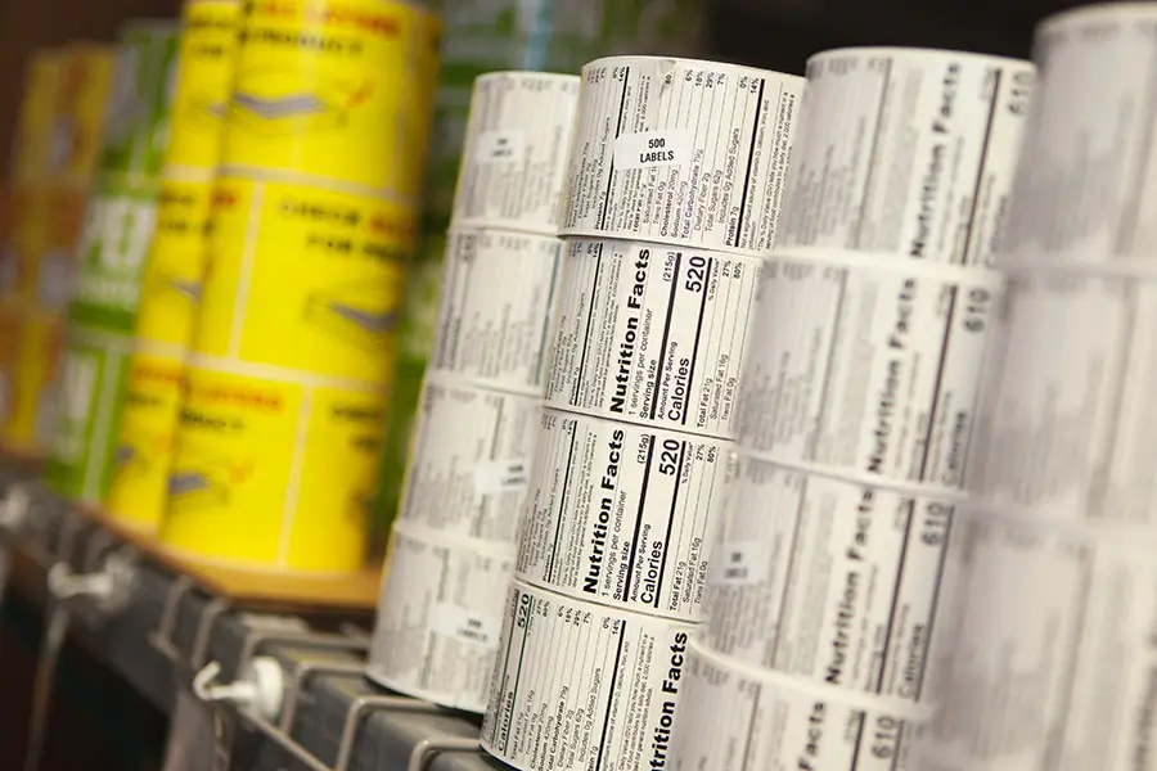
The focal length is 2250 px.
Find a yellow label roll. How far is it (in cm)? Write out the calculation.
Location: (273, 473)
Edges: (172, 465), (373, 478)
Apparent size = √((373 - 172)² + (478 - 465)²) = 201 px
Physical size ≈ 10.3 cm
Depth = focal length · physical size / apparent size = 2250 · 10.3 / 201 = 115.3 cm
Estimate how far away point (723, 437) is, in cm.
85.1
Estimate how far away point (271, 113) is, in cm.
114.8
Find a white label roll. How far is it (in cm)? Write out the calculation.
Location: (905, 153)
Edges: (784, 204), (1031, 91)
Apparent size = √((1031 - 784)² + (204 - 91)²) = 272 px
Physical size ≈ 9.3 cm
Depth = focal length · physical size / apparent size = 2250 · 9.3 / 272 = 76.9 cm
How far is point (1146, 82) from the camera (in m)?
0.706
